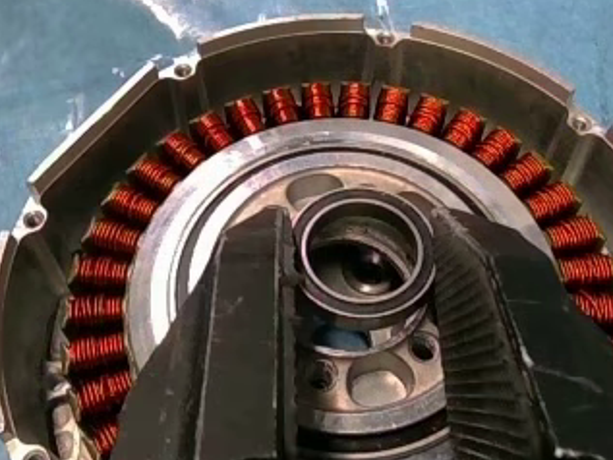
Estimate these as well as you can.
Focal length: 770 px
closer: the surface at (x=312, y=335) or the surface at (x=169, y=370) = the surface at (x=169, y=370)
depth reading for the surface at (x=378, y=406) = 3.8 inches
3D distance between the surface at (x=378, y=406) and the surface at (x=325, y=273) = 0.8 inches
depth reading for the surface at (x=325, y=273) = 4.2 inches
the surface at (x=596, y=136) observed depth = 4.6 inches
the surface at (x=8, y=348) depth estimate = 4.0 inches
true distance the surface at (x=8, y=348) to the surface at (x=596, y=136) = 3.5 inches
